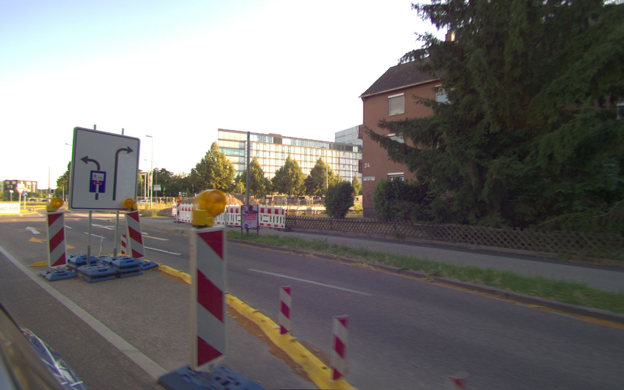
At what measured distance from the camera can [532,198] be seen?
32.5 feet

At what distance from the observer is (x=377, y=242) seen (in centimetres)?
1120

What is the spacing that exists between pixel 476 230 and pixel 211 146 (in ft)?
240

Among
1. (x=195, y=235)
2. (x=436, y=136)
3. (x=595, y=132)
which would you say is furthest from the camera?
(x=195, y=235)

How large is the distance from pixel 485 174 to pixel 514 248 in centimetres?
292

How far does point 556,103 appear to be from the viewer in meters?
9.45

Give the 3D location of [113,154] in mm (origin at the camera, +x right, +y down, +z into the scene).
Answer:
(-4068, -809, 6827)

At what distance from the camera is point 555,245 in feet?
26.2

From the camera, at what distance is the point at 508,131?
36.7ft

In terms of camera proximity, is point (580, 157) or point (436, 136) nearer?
point (580, 157)

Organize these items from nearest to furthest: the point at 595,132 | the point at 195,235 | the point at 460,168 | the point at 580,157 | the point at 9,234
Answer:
the point at 595,132 < the point at 580,157 < the point at 460,168 < the point at 195,235 < the point at 9,234

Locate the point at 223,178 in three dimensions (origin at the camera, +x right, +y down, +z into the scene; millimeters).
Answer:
(-18806, -3341, 72863)

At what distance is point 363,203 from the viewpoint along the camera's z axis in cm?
2485

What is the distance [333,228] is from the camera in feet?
53.6

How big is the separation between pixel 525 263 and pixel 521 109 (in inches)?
229

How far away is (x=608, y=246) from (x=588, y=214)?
4.99ft

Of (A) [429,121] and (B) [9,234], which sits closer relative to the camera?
(A) [429,121]

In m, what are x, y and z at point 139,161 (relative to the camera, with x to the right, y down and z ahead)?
(-3.76, -0.72, 7.27)

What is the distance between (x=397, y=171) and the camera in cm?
2313

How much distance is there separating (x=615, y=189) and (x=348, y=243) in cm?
810

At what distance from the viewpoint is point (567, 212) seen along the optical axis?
383 inches

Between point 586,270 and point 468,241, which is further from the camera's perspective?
point 468,241

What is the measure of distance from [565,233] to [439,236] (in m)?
3.41
